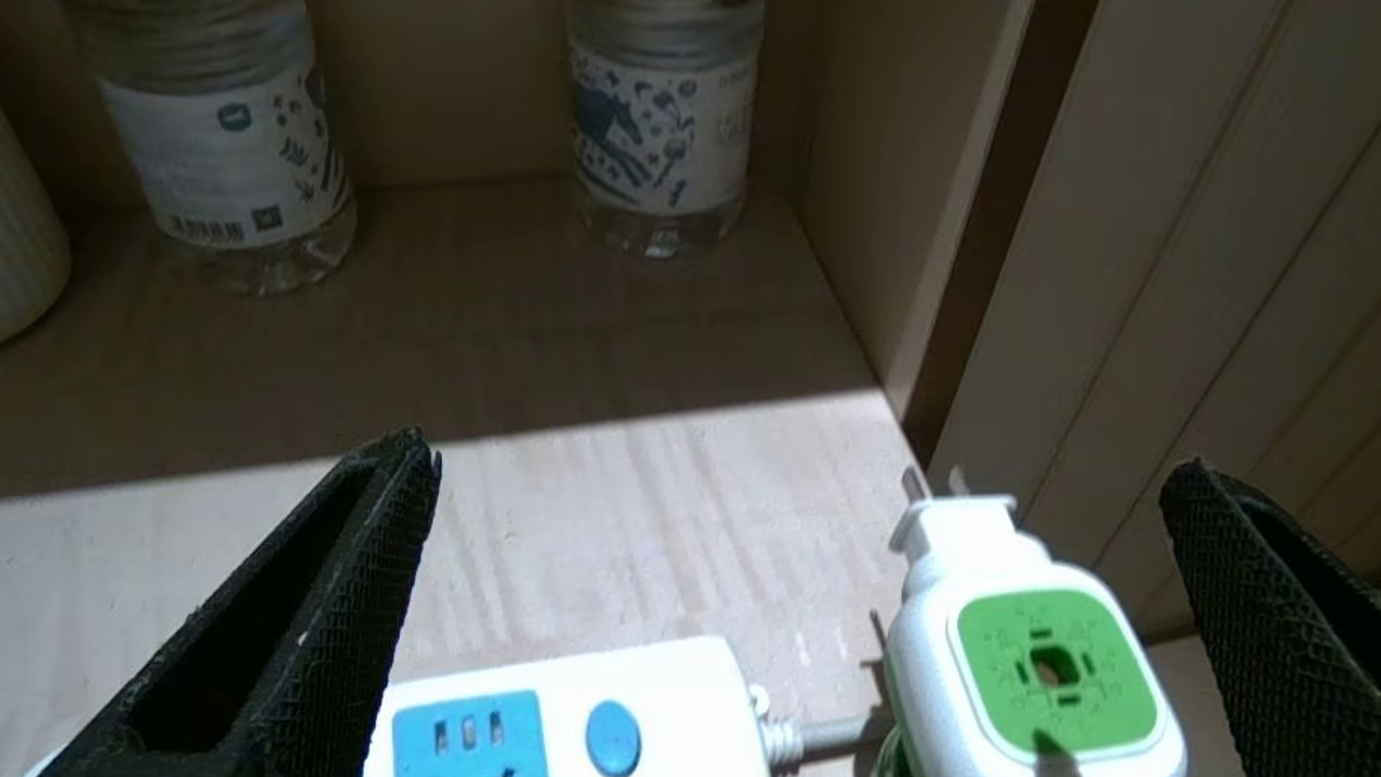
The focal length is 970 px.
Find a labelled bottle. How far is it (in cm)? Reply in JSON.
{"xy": [194, 32], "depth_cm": 28.9}
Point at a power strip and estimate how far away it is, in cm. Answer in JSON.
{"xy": [574, 776], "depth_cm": 23.5}
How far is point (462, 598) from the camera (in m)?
0.30
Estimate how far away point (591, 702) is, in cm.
24.6
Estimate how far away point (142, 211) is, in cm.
39.6
